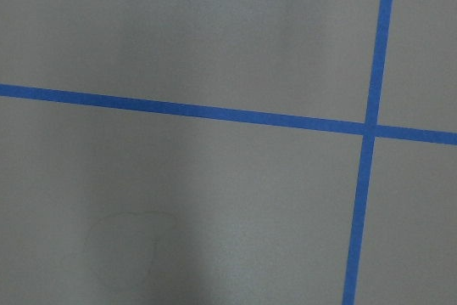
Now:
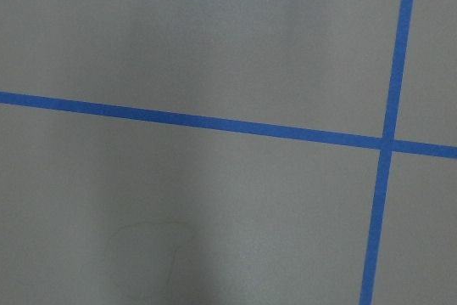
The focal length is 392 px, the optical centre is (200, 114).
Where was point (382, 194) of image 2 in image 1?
[365, 180]
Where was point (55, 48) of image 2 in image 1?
[31, 35]
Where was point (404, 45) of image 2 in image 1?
[386, 30]
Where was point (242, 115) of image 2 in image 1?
[223, 102]
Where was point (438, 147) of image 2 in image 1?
[421, 132]
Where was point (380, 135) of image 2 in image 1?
[363, 121]
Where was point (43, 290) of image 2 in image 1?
[22, 284]
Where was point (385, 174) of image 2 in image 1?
[368, 160]
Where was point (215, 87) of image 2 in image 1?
[196, 74]
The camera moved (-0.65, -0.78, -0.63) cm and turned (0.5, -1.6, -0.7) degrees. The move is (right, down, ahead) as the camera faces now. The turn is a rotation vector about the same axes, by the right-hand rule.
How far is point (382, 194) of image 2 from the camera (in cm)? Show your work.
Match in image 1: (365, 180)
Lens distortion: small
With the camera's turn undone = (365, 180) rotated by (-0.5, 1.6, 0.7) degrees = (377, 186)
Disparity in y = 186 − 194 = -8 px, too small to triangulate
Depth ≈ 33.4 cm
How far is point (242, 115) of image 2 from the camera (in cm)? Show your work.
Match in image 1: (223, 102)
Lens distortion: small
With the camera's turn undone = (223, 102) rotated by (-0.5, 1.6, 0.7) degrees = (234, 106)
Disparity in y = 106 − 115 = -9 px, too small to triangulate
Depth ≈ 33.9 cm
